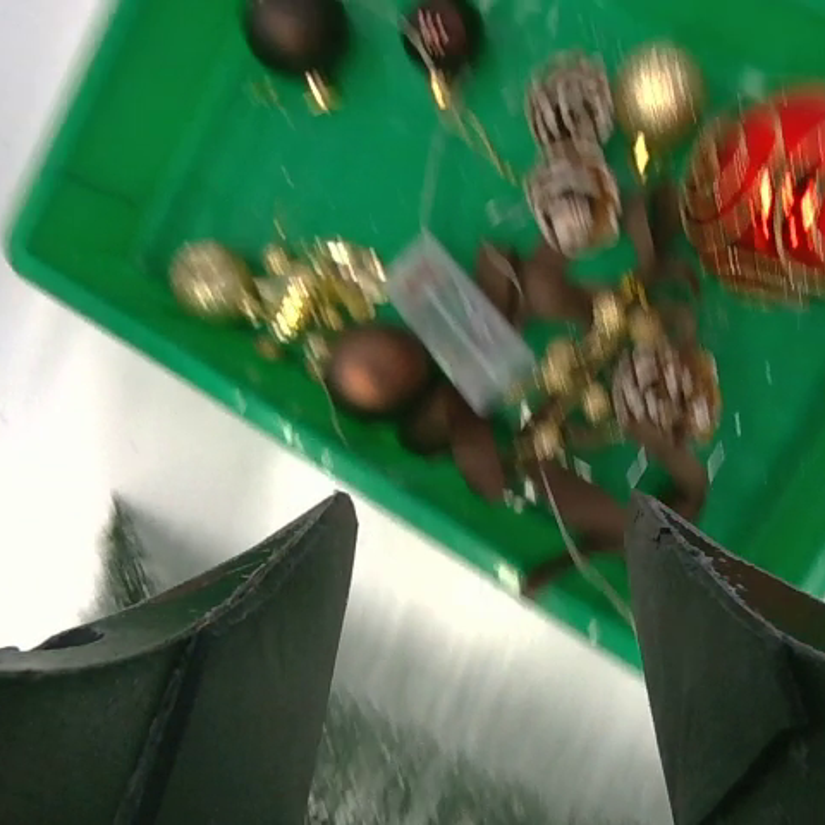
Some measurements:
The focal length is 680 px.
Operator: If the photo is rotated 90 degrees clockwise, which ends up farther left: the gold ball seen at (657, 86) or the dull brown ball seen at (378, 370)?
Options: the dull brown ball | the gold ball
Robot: the dull brown ball
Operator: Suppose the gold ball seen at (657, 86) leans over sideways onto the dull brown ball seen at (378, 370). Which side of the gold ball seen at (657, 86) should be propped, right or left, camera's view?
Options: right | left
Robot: left
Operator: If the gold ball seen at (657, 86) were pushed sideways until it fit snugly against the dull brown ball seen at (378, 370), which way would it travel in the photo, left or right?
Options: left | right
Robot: left
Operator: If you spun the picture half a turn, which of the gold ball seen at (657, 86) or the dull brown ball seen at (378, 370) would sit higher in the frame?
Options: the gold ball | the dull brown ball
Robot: the dull brown ball
